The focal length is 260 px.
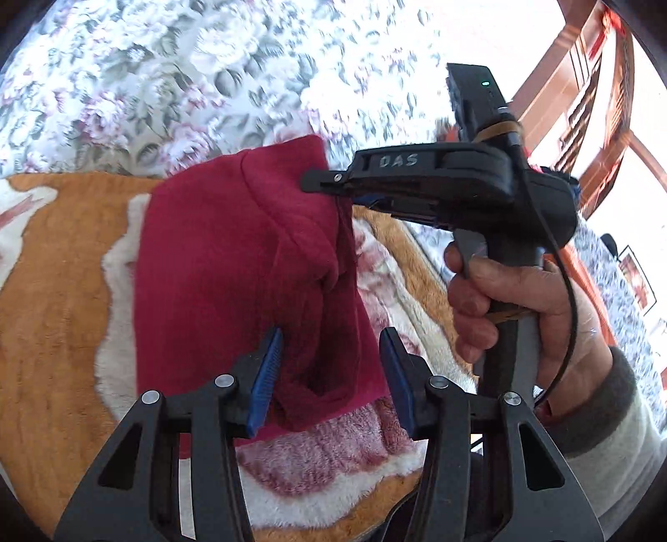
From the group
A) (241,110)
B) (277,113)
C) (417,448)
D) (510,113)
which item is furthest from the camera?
(277,113)

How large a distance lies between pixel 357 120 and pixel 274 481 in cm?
53.9

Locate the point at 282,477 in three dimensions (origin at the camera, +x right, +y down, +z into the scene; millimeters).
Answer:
(-36, 155, 147)

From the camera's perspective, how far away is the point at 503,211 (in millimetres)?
97

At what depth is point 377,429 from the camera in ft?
0.689

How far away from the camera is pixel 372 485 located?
0.169 m

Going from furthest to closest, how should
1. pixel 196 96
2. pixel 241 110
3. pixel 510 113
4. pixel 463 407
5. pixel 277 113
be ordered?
pixel 277 113 → pixel 241 110 → pixel 196 96 → pixel 510 113 → pixel 463 407

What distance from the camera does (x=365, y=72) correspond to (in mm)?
382

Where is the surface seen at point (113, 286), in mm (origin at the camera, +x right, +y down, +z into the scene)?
(-198, 12, 173)

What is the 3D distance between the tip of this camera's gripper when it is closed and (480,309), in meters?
0.080

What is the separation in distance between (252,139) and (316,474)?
1.419 ft

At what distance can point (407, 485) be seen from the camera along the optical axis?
7.13 inches

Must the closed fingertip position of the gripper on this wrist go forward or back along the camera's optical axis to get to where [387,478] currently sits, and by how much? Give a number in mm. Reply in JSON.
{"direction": "forward", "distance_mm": 48}

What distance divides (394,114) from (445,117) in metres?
0.173

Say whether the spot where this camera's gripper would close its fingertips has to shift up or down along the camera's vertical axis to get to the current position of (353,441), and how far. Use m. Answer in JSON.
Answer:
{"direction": "down", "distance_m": 0.114}

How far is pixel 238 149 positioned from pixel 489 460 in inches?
17.08

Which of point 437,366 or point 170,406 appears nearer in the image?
point 170,406

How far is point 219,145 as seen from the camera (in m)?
0.332

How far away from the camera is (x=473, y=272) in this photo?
0.376ft

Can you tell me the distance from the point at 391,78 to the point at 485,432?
573mm

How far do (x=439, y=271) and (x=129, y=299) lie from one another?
1.389ft

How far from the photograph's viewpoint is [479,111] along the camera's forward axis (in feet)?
0.338

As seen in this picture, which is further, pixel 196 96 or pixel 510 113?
pixel 196 96

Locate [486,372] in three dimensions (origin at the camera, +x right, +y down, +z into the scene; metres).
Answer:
(0.085, 0.054, 0.113)

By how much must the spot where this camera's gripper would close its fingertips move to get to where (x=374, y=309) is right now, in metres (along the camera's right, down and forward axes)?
(0.055, 0.011, 0.178)

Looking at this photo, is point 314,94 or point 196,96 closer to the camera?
point 196,96

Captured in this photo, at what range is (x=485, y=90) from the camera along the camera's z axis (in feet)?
0.328
